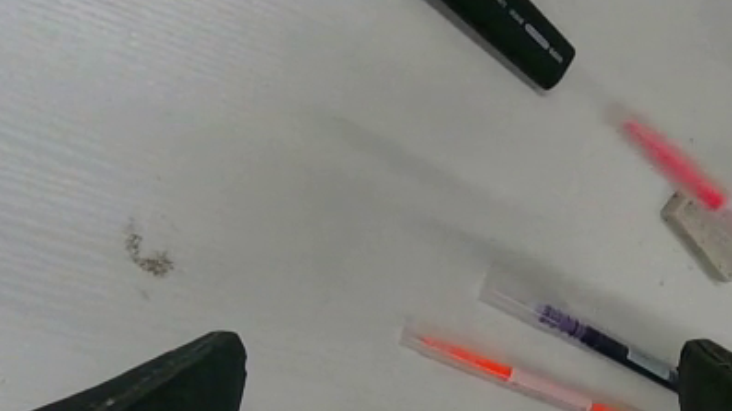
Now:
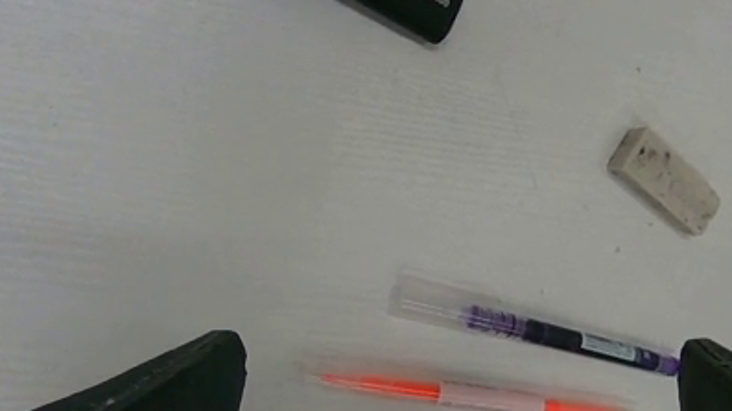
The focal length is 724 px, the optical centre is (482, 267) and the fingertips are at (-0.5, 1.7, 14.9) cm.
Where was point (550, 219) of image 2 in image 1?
[612, 246]
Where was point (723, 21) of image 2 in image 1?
out of view
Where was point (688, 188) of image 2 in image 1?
[724, 241]
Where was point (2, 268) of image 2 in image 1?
[205, 198]
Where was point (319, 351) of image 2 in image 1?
[421, 319]
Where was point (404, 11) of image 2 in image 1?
[529, 62]
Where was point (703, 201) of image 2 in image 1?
out of view
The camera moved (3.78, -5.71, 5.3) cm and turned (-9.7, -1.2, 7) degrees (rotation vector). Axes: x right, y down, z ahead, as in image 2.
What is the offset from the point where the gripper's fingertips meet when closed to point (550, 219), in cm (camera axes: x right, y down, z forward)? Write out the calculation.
Match in image 1: (612, 246)
Lens distortion: small
Corrected for the turn = (612, 246) rotated by (9.7, 1.2, -7) degrees = (619, 104)
Parallax in y = 104 - 219 = -115 px
Pixels from centre = 104 - 267 = -163 px
Depth = (focal length * move down - pixels from centre * move ahead) / parallax = (724 * (-5.71) - (-163) * 5.3) / (-115) = (-4134.04 - (-863.9)) / (-115) = -3270.14 / (-115) = 28.4 cm
Right of the camera = (x - centre x) * depth / focal length = (550 - 482) * 28.4 / 724 = 2.7 cm
Down from the camera = (y - centre y) * depth / focal length = (219 - 267) * 28.4 / 724 = -1.9 cm
Offset = (right, down, depth) - fingertips = (2.7, -1.9, 28.4) - (-0.5, 1.7, 14.9) = (3.2, -3.6, 13.5) cm
Would the fingertips close on that exact spot? no
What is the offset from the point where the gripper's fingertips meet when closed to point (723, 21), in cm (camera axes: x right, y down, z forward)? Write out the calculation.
Match in image 1: out of view, so can't triangulate
Depth by eye: about 30.8 cm
Right of the camera = (x - centre x) * depth / focal length = (723 - 482) * 30.8 / 724 = 10.3 cm
Down from the camera = (y - centre y) * depth / focal length = (21 - 267) * 30.8 / 724 = -10.5 cm
Offset = (right, down, depth) - fingertips = (10.3, -10.5, 30.8) - (-0.5, 1.7, 14.9) = (10.8, -12.2, 15.9) cm
Would the fingertips close on that exact spot? no
